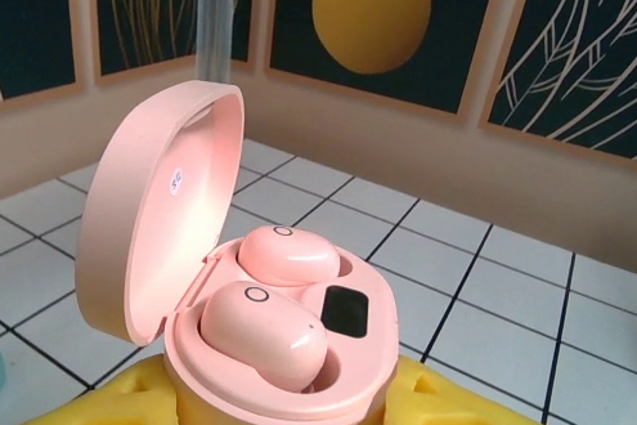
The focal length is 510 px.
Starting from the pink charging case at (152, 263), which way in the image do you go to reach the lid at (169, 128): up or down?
Up.

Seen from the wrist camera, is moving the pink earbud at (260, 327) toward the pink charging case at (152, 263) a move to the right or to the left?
Left.

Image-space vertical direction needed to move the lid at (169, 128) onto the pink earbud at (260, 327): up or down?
Down.

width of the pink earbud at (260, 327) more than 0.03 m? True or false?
False.

